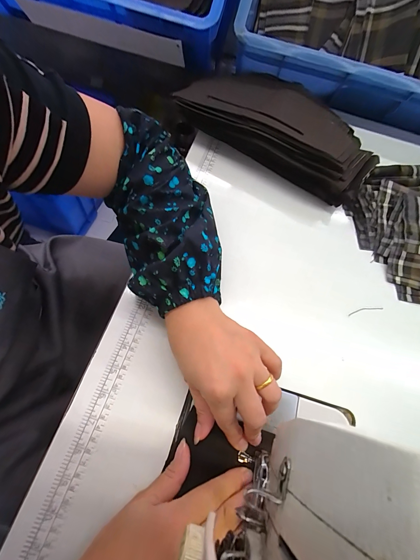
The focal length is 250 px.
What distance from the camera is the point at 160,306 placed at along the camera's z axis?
250 millimetres

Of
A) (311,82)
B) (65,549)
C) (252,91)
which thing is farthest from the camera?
(311,82)

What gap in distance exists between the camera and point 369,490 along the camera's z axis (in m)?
0.076

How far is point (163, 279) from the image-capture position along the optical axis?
0.238 meters

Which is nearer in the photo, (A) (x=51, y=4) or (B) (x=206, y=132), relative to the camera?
(B) (x=206, y=132)

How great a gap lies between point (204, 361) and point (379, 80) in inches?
21.07

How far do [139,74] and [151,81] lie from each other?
0.026 meters

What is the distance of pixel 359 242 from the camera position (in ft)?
1.221

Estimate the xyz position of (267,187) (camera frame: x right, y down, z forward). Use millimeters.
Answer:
(91, -146, 398)

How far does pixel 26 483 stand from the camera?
33.8 centimetres

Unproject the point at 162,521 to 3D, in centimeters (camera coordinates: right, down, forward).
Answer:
(-3.6, 18.1, 18.1)

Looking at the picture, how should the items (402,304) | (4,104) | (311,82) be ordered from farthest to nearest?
(311,82), (402,304), (4,104)

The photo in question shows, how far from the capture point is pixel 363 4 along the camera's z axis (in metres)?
0.461

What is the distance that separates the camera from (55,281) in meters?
0.429

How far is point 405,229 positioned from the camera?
1.169ft

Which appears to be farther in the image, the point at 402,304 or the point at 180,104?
the point at 180,104

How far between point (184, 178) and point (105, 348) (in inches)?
8.51

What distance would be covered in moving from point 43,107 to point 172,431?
12.37 inches

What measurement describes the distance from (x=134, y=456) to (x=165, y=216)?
0.804 feet

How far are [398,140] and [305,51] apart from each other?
9.31 inches

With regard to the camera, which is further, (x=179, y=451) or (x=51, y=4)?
(x=51, y=4)

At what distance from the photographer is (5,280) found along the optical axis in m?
0.252

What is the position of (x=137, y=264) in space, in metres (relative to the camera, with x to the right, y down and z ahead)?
(-0.090, -0.019, 0.304)
